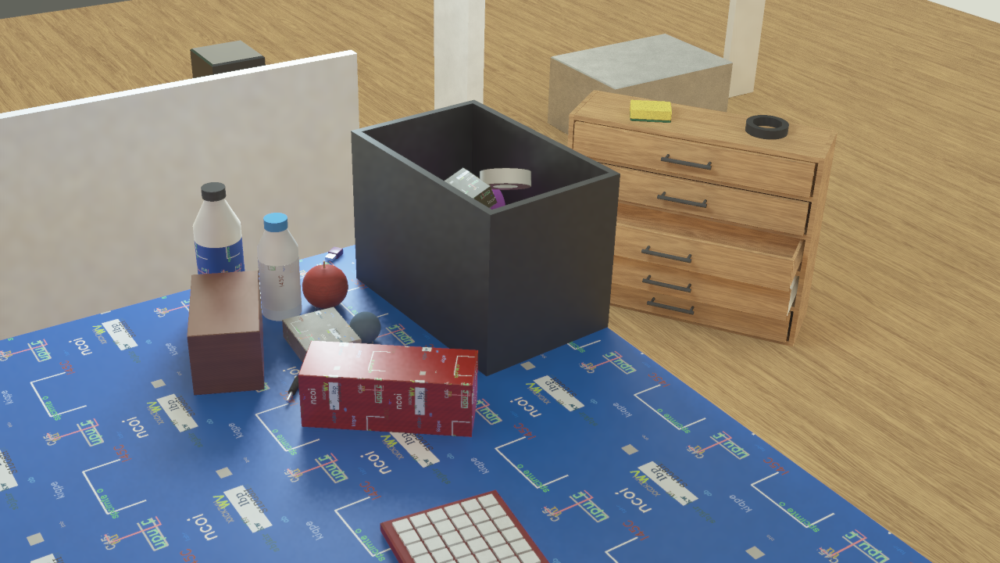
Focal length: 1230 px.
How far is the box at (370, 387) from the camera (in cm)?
138.3
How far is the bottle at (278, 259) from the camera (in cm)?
164.4
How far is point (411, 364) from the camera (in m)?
1.388
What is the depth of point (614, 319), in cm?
339.7
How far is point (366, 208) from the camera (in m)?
1.623
